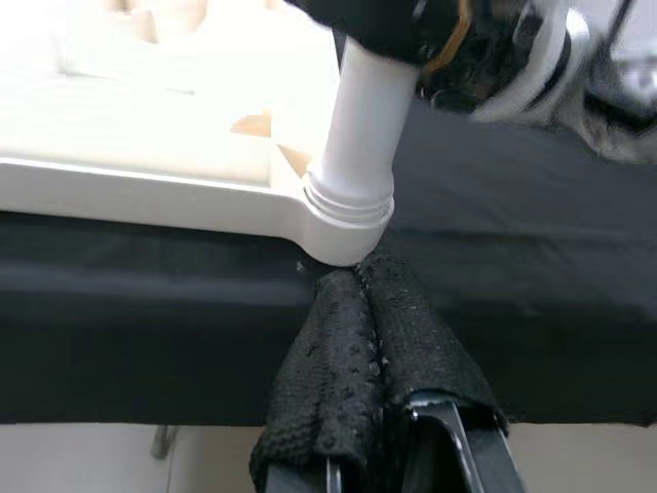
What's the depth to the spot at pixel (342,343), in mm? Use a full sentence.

The spot at pixel (342,343) sits 65 mm from the camera.

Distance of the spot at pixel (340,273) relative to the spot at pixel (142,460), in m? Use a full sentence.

A straight line from the spot at pixel (142,460) to the spot at pixel (340,273) would be 0.924 m long.

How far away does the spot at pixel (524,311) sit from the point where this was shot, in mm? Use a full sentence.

From the viewpoint of this photo, the spot at pixel (524,311) is 229 mm away.

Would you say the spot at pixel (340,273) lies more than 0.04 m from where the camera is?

yes

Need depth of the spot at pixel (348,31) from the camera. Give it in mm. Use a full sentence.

The estimated depth of the spot at pixel (348,31) from the camera is 121 mm.

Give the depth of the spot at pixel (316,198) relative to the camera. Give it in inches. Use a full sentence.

The spot at pixel (316,198) lies at roughly 7.5 in from the camera.

